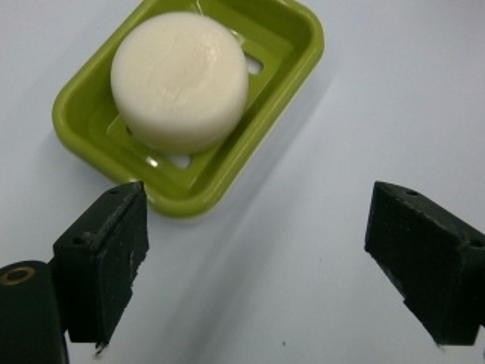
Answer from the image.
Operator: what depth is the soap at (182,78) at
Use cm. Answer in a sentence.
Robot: The range from the camera to the soap at (182,78) is 14.5 centimeters.
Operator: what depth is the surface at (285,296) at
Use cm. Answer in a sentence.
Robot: The range from the camera to the surface at (285,296) is 17.1 centimeters.
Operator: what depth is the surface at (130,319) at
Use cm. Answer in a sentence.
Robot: The range from the camera to the surface at (130,319) is 16.3 centimeters.
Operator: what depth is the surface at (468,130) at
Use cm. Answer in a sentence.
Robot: The range from the camera to the surface at (468,130) is 20.1 centimeters.
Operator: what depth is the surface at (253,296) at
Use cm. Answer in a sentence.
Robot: The range from the camera to the surface at (253,296) is 17.0 centimeters.
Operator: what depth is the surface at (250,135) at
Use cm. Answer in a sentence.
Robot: The range from the camera to the surface at (250,135) is 15.5 centimeters.
